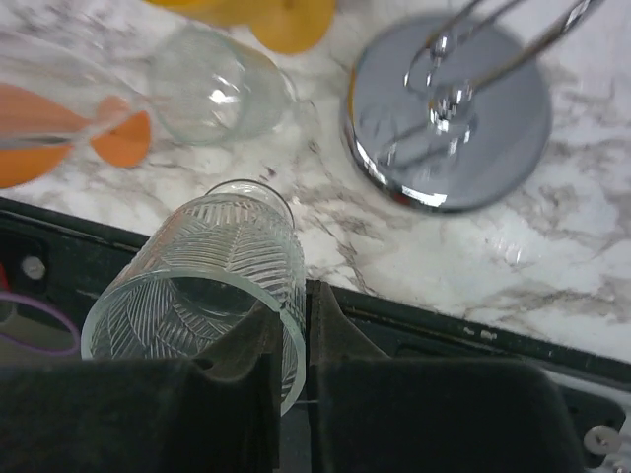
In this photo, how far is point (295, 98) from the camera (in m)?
0.331

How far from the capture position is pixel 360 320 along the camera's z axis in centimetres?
37.4

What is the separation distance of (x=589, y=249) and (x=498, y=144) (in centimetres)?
11.3

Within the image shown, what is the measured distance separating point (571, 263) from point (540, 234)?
3.5cm

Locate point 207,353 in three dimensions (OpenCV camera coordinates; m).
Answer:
(-0.024, 0.024, 0.082)

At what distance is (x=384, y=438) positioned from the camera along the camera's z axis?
0.030 meters

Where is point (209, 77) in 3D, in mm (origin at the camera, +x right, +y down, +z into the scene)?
(-72, -108, 255)

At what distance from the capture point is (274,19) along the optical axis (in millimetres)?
315

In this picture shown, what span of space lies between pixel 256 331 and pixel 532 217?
0.290 meters

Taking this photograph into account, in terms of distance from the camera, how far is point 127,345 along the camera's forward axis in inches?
5.17

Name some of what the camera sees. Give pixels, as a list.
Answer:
- glass (212, 286)

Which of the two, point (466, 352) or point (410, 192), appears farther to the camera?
point (466, 352)

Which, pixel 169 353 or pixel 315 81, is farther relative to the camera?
pixel 315 81

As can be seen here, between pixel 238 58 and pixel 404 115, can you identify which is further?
pixel 404 115

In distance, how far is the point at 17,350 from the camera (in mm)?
498

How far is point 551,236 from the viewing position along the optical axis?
12.26 inches

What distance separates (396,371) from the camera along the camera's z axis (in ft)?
0.108

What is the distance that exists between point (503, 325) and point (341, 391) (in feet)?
1.158
